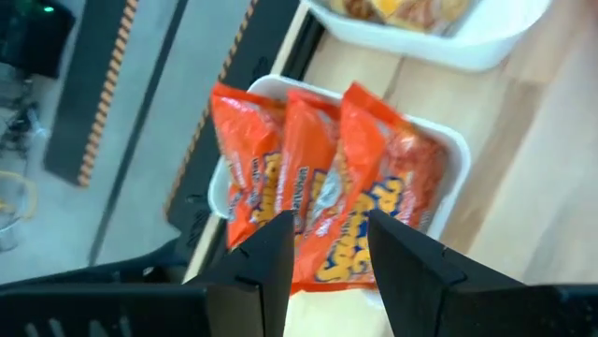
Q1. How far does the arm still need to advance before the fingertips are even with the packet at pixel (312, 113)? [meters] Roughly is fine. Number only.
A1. 0.15

